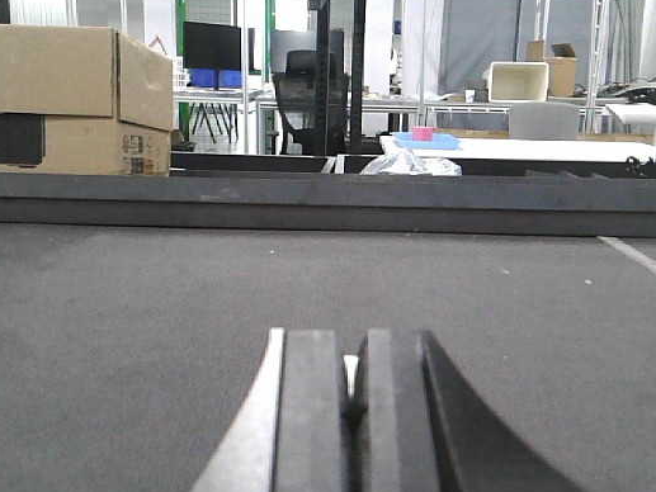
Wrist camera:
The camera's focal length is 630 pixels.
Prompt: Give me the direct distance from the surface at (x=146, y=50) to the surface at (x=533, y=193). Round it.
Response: 26 in

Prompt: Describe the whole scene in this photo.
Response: A gripper reaches out over a wide, dark grey surface with a raised edge at the far side. Beyond it is a cluttered indoor workspace with cardboard boxes on the left, chairs, tables, a monitor and metal posts. A light-coloured surface on the right holds a blue item with something pink on it.

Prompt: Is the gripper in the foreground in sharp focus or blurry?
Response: The gripper in the foreground looks blurry.

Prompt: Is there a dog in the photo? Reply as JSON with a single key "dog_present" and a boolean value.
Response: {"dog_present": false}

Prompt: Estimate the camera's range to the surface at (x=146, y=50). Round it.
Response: 41 in

